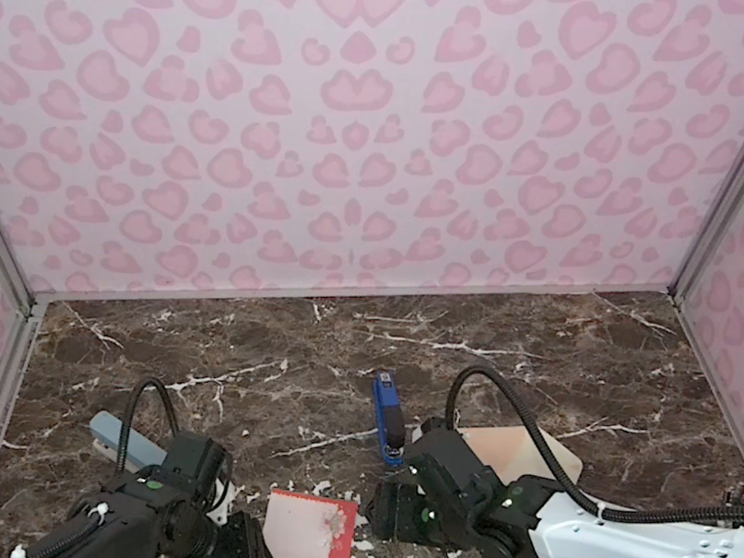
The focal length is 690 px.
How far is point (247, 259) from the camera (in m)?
1.211
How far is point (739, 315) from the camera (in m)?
1.124
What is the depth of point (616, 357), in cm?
114.2
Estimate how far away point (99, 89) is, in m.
0.981
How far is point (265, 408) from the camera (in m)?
1.080
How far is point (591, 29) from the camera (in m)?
0.920
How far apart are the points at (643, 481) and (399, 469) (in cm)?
34.8
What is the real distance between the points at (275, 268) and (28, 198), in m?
0.420
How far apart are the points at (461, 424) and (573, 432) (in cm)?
16.9
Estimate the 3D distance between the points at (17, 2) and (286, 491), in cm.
73.7
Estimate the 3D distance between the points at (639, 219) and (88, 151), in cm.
89.7
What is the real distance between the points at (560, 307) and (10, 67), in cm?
94.2
